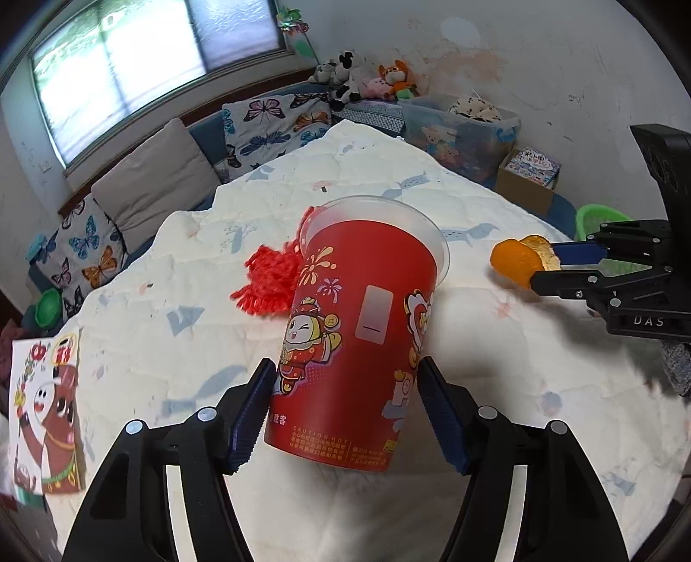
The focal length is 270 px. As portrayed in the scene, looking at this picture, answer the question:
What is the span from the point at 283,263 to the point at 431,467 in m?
0.171

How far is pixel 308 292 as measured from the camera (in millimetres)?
112

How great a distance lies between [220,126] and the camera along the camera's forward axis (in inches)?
42.24

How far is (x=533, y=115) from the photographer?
2.103 ft

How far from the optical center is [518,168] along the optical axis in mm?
727

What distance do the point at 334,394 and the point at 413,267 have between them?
6.3 centimetres

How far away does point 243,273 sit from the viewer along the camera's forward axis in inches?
10.22

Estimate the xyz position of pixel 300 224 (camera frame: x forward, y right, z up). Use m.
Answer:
(0.294, -0.051, 0.080)

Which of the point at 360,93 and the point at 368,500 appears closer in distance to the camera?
the point at 368,500

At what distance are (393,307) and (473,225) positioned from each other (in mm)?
202

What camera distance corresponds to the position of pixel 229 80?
137.6 centimetres

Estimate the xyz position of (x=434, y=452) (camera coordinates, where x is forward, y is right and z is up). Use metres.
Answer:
(0.135, 0.055, -0.097)

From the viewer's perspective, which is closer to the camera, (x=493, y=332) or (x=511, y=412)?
(x=511, y=412)

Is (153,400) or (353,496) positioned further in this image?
(153,400)

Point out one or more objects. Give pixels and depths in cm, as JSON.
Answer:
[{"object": "orange peel", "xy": [516, 259], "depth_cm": 16.0}, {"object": "quilt", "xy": [497, 354], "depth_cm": 16.6}]

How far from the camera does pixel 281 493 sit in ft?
0.432

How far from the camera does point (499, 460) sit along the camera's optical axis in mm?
52

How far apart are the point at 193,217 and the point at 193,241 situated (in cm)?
6.6
